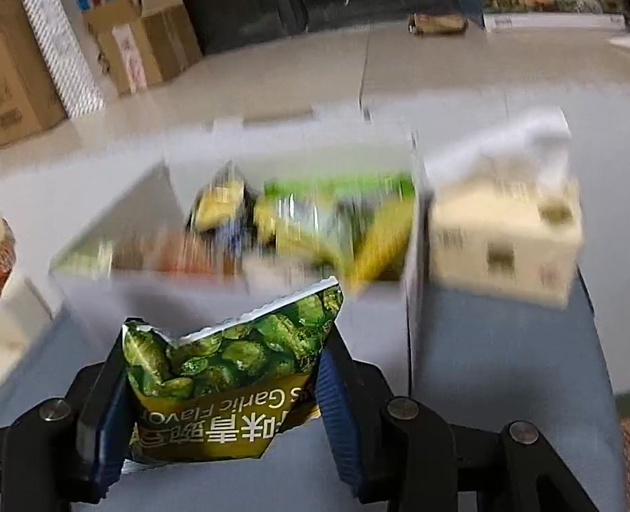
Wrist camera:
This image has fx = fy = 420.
Q: Give the depth of the green pea bag seen at column 226, row 381 relative to the camera. I need it in centimeters. Answer in a sentence.
A: The camera is 9.4 cm from the green pea bag seen at column 226, row 381.
Q: Give the depth of the point at column 272, row 251 relative to the camera. I need it in centimeters. Answer in a sentence.
A: The camera is 37.5 cm from the point at column 272, row 251.
Q: Give the depth of the point at column 552, row 340 relative to the camera. I need it in centimeters. Answer in a sentence.
A: The camera is 30.1 cm from the point at column 552, row 340.
Q: Give the depth of the point at column 293, row 317 relative to the camera. I need it in centimeters. Answer in a sentence.
A: The camera is 10.8 cm from the point at column 293, row 317.
Q: Give the depth of the point at column 103, row 310 relative to the camera. I need it in centimeters. Answer in a sentence.
A: The camera is 30.6 cm from the point at column 103, row 310.
Q: Give the depth of the point at column 441, row 248 relative to the camera. I need it in centimeters. Answer in a sentence.
A: The camera is 35.3 cm from the point at column 441, row 248.
Q: What's the as-the-crow-flies distance from the green pea bag seen at column 226, row 381 to the point at column 272, row 251 (centimeters)? Tell me briefly.
A: Straight line: 28.4 cm.
